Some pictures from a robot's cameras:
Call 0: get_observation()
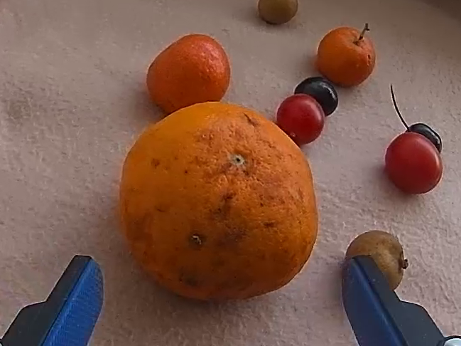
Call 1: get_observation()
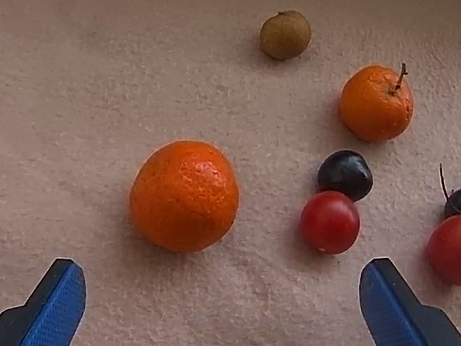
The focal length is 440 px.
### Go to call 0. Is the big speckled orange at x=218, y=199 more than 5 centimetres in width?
Yes.

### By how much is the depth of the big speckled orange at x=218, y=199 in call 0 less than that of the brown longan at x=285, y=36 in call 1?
7.7 centimetres.

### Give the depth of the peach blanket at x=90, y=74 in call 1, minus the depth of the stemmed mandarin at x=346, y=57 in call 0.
-5.7 centimetres.

